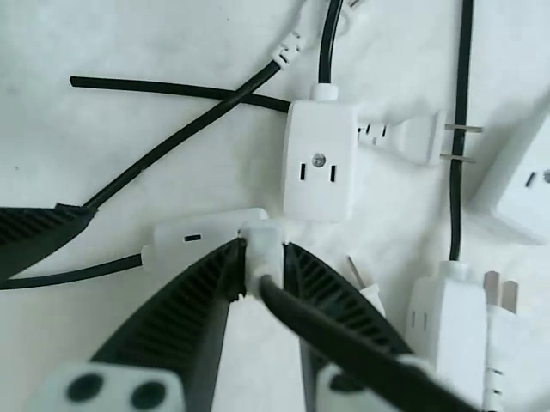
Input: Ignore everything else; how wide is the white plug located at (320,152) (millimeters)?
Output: Close to 28 millimeters.
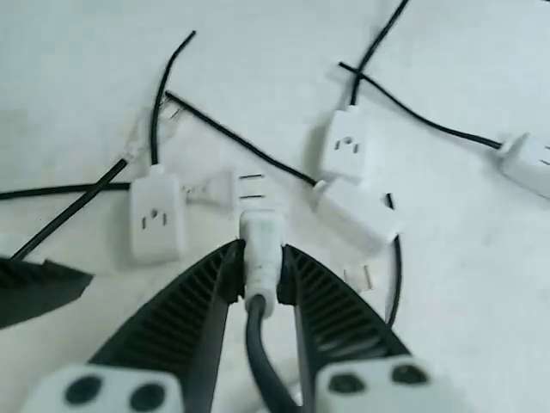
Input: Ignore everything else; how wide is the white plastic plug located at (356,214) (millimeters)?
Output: Close to 30 millimeters.
